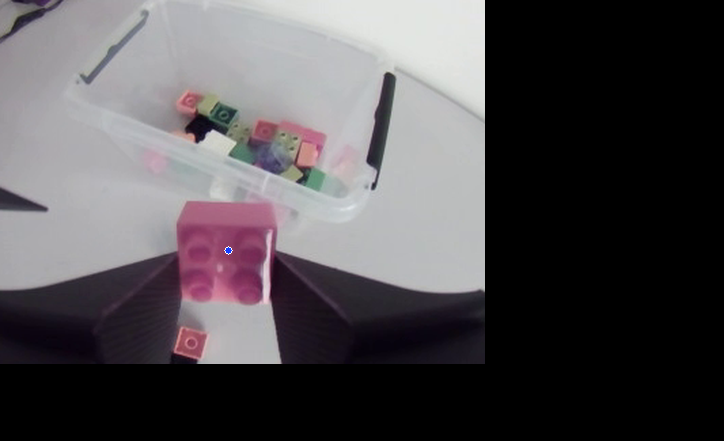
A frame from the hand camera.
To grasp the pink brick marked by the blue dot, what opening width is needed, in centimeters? 3.0
